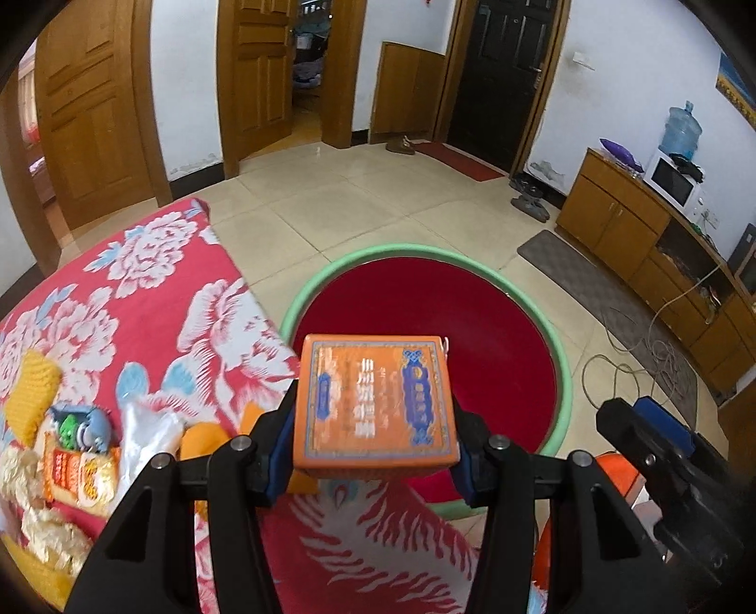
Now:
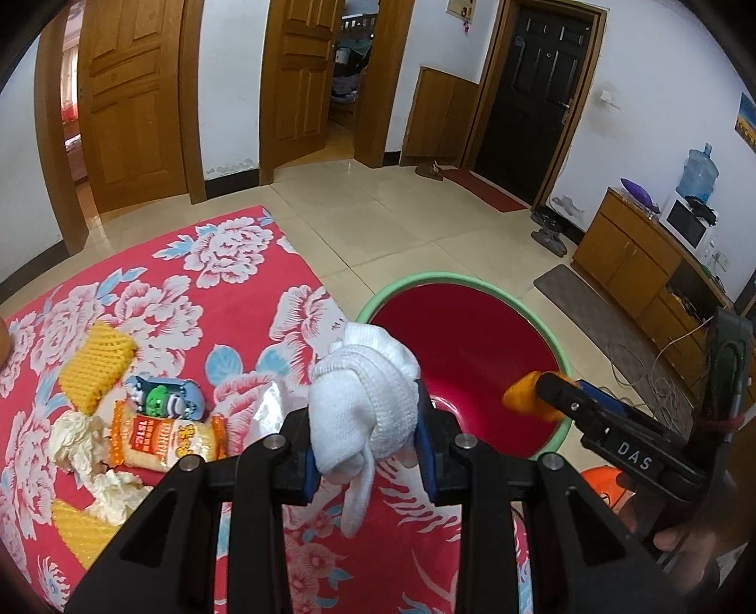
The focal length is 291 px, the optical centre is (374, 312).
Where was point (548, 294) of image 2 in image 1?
[533, 261]
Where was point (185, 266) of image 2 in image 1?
[109, 275]
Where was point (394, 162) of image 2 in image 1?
[363, 140]
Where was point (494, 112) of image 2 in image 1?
[463, 82]
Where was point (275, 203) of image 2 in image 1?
[241, 195]
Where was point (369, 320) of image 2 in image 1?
[302, 309]
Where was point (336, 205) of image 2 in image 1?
[304, 190]
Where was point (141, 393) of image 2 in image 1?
[56, 424]
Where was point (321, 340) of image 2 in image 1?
[232, 347]
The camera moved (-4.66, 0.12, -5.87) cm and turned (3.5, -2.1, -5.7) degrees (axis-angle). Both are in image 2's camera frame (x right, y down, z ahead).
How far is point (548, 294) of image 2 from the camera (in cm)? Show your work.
Same point in image 1: (533, 261)
Lens distortion: too large to triangulate
Estimated depth ≈ 128.2 cm
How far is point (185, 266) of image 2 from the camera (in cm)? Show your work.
Same point in image 1: (109, 275)
Lens distortion: too large to triangulate
Estimated depth ≈ 27.2 cm
